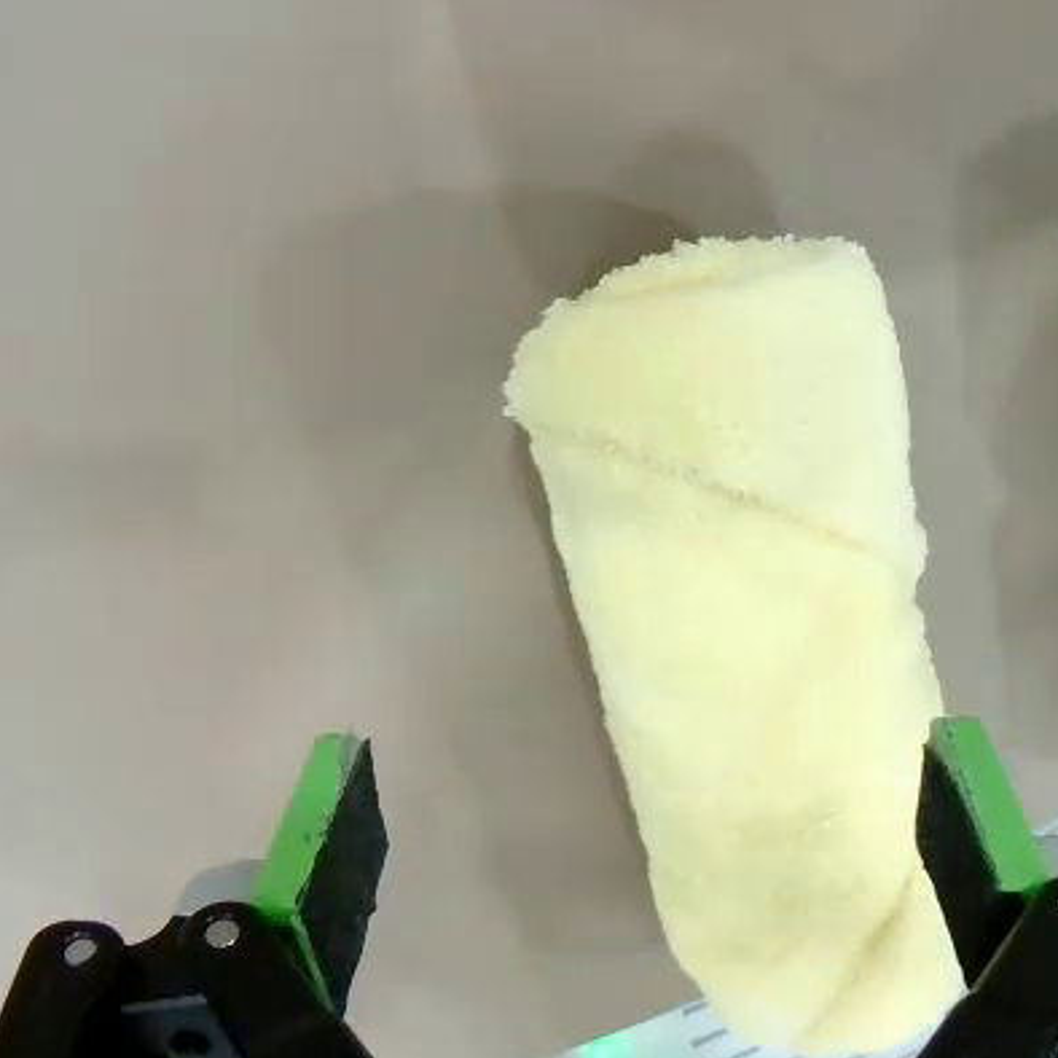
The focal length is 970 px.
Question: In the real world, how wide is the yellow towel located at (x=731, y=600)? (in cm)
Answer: 7.2 centimetres.

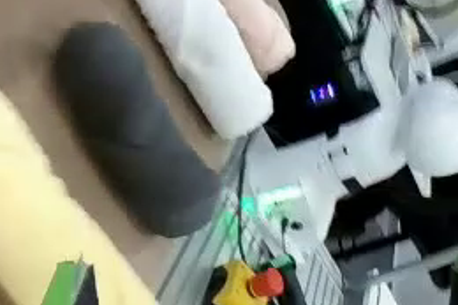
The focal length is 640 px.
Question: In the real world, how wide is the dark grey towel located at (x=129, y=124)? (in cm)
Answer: 8.3 centimetres.

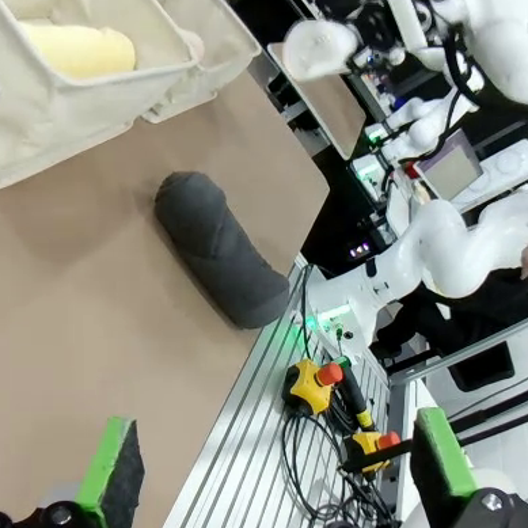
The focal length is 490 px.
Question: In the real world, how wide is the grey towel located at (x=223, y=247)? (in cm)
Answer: 8.2 centimetres.

